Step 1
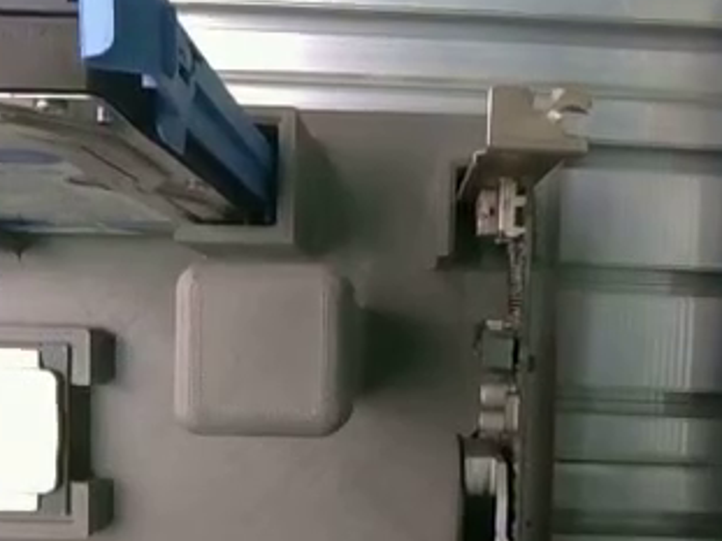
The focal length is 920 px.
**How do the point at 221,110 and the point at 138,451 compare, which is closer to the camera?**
The point at 221,110.

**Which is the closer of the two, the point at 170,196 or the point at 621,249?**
The point at 170,196.

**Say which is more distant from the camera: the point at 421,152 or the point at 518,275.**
The point at 421,152.

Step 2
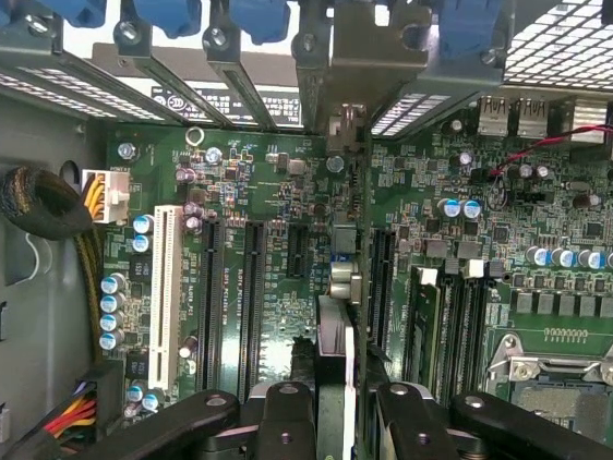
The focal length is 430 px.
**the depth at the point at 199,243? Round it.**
21 centimeters.

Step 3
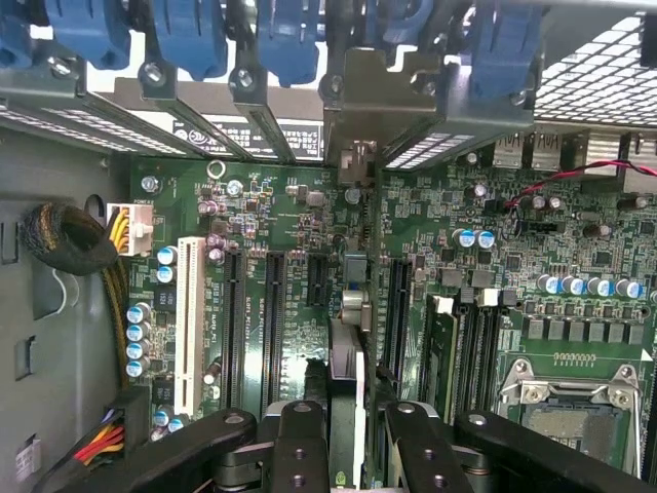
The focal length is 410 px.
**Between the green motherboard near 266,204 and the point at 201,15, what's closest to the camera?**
The point at 201,15.

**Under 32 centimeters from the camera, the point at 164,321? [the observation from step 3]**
Yes.

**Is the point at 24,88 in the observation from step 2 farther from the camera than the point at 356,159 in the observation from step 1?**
No.

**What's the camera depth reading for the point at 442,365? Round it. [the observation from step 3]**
19 centimeters.

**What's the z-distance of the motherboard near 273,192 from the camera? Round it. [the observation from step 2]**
21 centimeters.

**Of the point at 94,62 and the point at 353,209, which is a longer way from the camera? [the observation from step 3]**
The point at 353,209.

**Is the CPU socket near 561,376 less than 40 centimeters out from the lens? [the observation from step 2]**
Yes.

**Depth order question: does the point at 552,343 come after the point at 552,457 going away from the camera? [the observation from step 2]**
Yes.

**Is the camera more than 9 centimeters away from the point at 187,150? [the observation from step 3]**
Yes.

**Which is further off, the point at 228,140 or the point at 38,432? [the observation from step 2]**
The point at 228,140.

